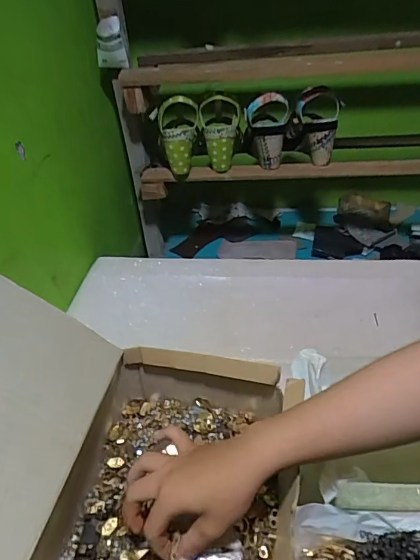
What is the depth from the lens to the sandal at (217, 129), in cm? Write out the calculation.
Opposite edges: (219, 94), (219, 173)
Real span parallel to the image plane ≈ 15.7 cm
Span in pixels = 173 - 94 = 79 px
Focal length ≈ 440 px
Depth = focal length × real span / span in pixels = 440 × 15.7 / 79 = 87.4 cm
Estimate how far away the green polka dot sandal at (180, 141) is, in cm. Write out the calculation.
Opposite edges: (177, 95), (177, 177)
Real span parallel to the image plane ≈ 16.3 cm
Span in pixels = 177 - 95 = 82 px
Depth = focal length × real span / span in pixels = 440 × 16.3 / 82 = 87.5 cm
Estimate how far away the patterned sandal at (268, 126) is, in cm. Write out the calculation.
Opposite edges: (263, 93), (276, 169)
Real span parallel to the image plane ≈ 14.7 cm
Span in pixels = √((276 - 263)² + (169 - 93)²) = 77 px
Depth = focal length × real span / span in pixels = 440 × 14.7 / 77 = 84.0 cm
